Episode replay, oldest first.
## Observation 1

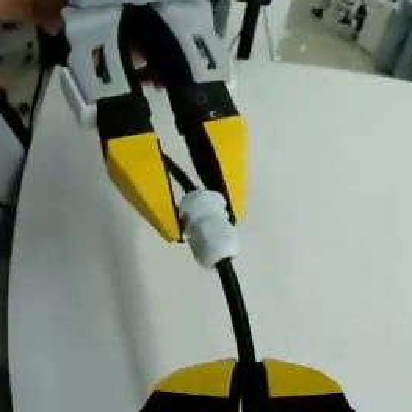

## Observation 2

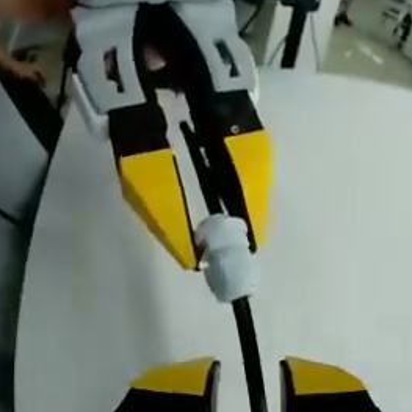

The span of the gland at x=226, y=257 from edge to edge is 2 centimeters.
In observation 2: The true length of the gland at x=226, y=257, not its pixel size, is 3 centimeters.
